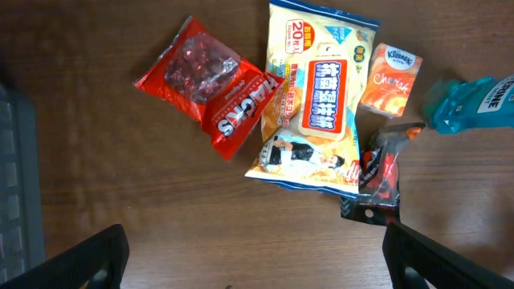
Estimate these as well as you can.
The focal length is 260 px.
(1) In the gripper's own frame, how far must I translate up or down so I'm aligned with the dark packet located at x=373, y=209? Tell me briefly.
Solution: You'd move 13.9 cm down.
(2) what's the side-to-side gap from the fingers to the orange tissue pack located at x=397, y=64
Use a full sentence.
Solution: The side-to-side move that centers the gripper on the orange tissue pack located at x=397, y=64 is 16.2 cm right.
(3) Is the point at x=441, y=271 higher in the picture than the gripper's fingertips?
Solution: No.
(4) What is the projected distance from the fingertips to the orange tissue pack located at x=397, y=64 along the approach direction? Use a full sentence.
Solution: The forward offset of the orange tissue pack located at x=397, y=64 from the gripper's fingertips along the gripper's pointing direction is 24.1 cm.
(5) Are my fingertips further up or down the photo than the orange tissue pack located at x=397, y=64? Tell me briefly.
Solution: In the photo, the fingertips appear further down.
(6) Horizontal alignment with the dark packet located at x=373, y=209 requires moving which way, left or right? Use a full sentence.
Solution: With the gripper as reference, the dark packet located at x=373, y=209 sits to the right.
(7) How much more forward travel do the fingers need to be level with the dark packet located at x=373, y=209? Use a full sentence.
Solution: The forward distance from the fingertips along the gripper's axis to the dark packet located at x=373, y=209 is 18.1 cm.
